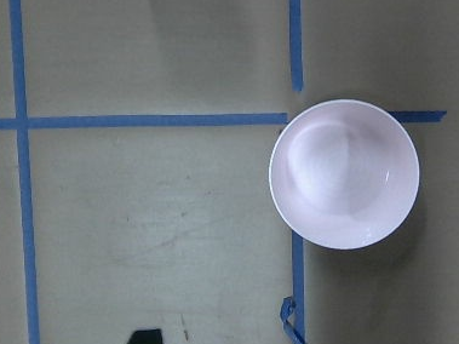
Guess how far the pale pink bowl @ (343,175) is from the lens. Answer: about 0.484 m
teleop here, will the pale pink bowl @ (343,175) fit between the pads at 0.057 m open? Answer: no
